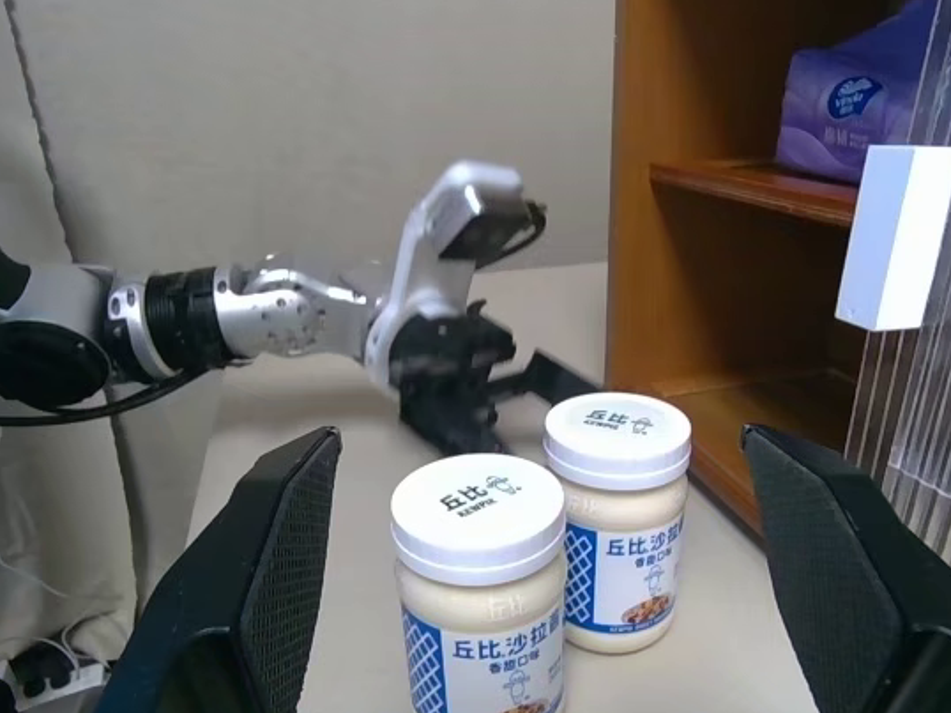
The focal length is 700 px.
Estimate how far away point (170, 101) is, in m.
0.834
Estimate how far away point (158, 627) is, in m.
0.067
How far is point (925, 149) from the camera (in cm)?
19.3
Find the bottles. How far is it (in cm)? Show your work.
Position in the image: (617, 519)
Opposite edges: (616, 393), (616, 653)
Apparent span = 653 - 393 = 260 px
Physical span ~ 10.0 cm
Depth = focal length * physical span / apparent span = 700 * 10.0 / 260 = 26.9 cm
